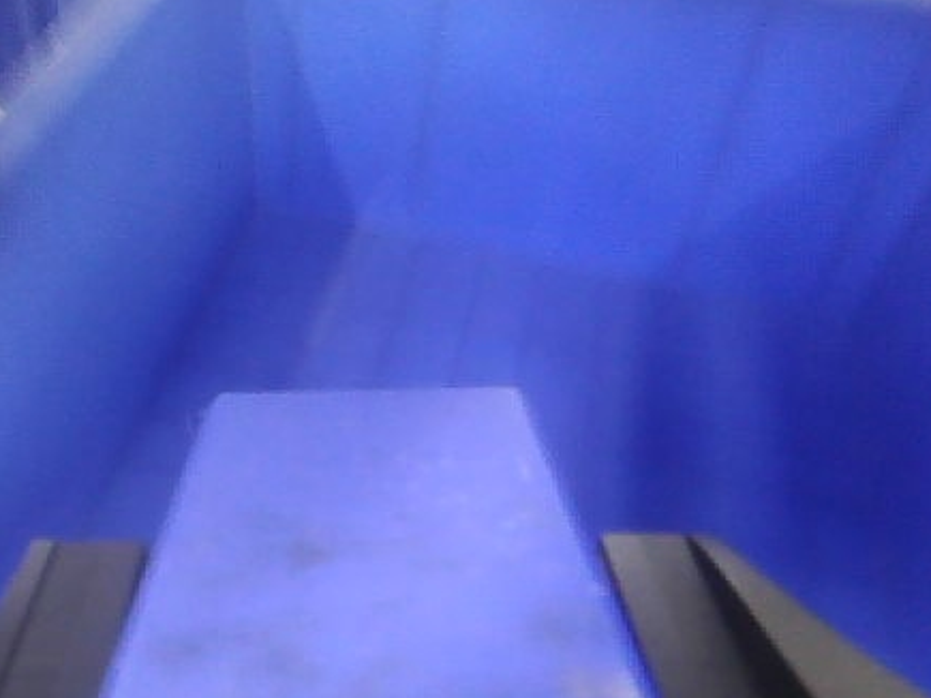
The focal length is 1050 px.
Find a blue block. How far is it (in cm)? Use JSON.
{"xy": [379, 666], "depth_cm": 8.0}
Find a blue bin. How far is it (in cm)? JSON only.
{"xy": [726, 217], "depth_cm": 50.1}
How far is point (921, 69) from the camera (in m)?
0.439
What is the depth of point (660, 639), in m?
0.091
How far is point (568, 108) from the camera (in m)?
0.485
